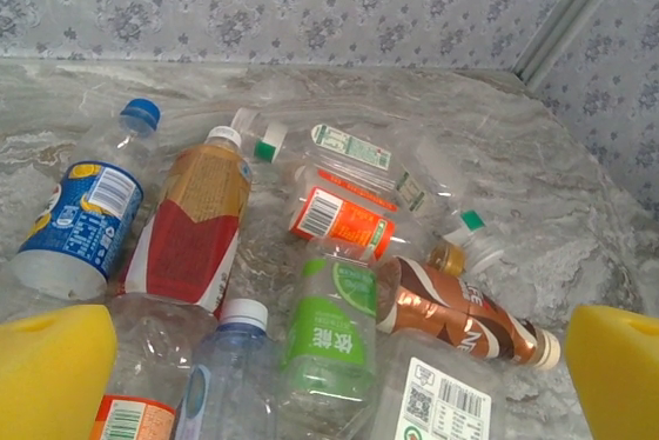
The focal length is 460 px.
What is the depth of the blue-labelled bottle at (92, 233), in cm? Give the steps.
Physical size ≈ 5.5 cm
Opposite edges: (47, 205), (120, 251)
Size in the image = sqrt((120 - 47)^2 + (251 - 205)^2) = 86 px
Distance from the camera = focal length * physical size / size in the image = 460 * 5.5 / 86 = 29.4 cm
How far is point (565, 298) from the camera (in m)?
0.460
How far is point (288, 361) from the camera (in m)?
0.291
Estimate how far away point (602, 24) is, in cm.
72.6
